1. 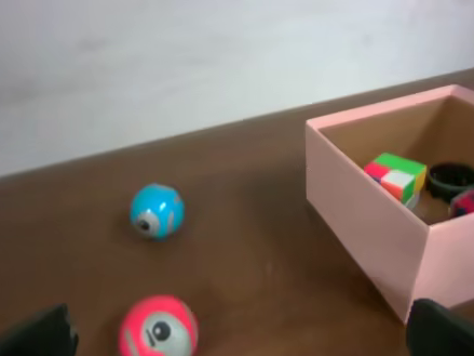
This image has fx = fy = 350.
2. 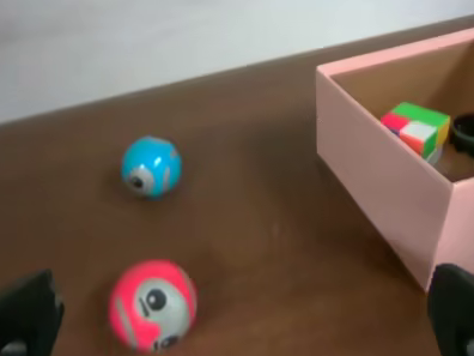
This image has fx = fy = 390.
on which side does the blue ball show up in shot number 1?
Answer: left
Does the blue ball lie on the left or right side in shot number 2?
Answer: left
